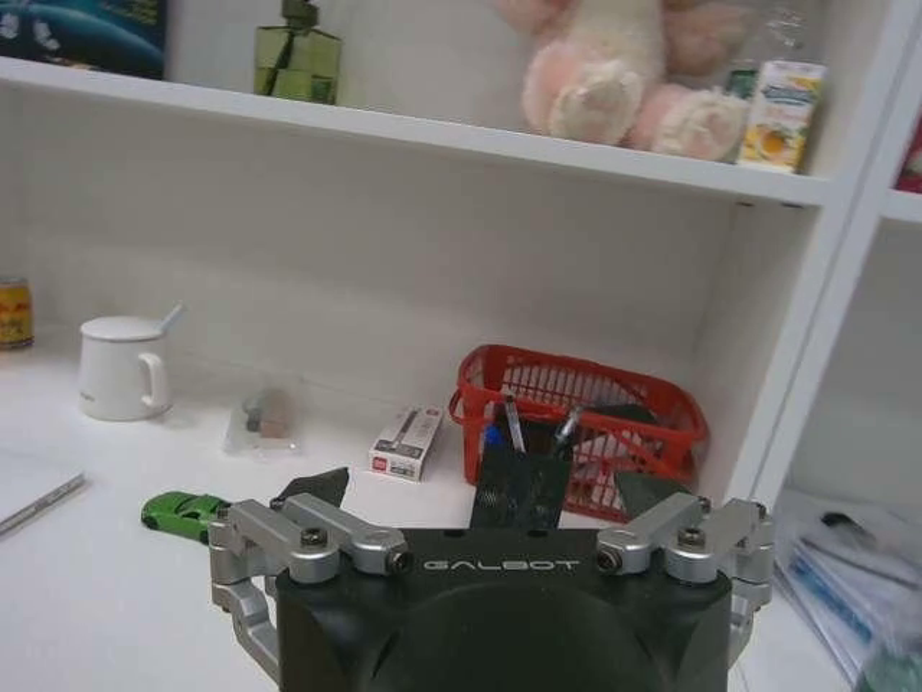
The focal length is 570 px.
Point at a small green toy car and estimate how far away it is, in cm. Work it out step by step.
Pixel: (177, 512)
Edges: (178, 533), (190, 493)
Size in the image = sqrt((190 - 178)^2 + (533 - 493)^2) = 42 px
Actual size ≈ 3.5 cm
Depth = focal length * actual size / size in the image = 570 * 3.5 / 42 = 47.5 cm
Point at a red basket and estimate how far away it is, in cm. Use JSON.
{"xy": [549, 385], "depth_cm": 70.7}
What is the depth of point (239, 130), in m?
0.724
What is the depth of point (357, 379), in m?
0.777
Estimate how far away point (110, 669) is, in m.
0.333
